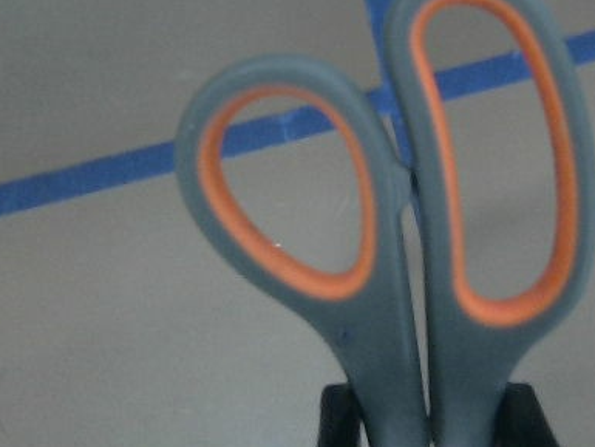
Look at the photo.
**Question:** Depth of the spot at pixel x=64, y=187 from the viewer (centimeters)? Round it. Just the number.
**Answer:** 24

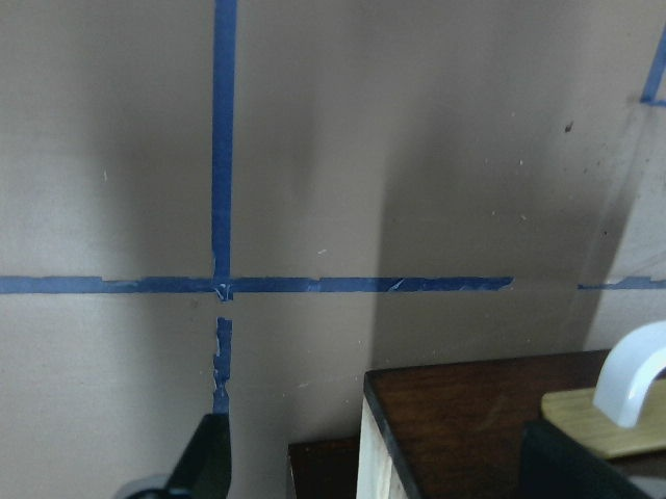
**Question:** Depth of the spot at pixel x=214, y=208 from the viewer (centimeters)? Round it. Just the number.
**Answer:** 26

